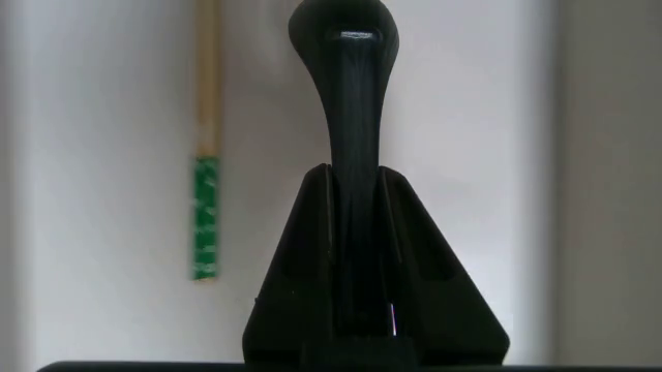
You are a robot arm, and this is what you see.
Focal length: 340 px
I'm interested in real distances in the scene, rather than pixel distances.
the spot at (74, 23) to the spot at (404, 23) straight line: 7.4 in
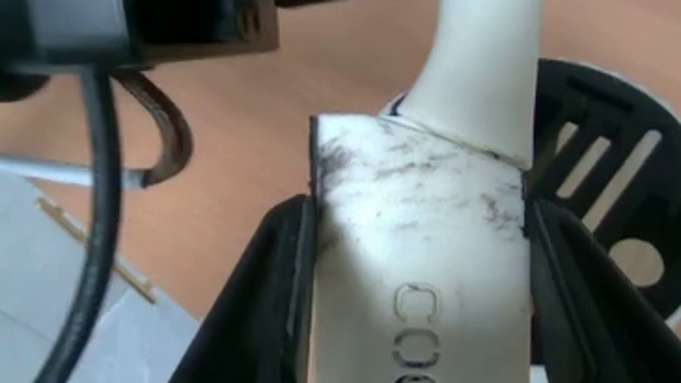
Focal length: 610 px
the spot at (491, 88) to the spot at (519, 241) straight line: 1.2 in
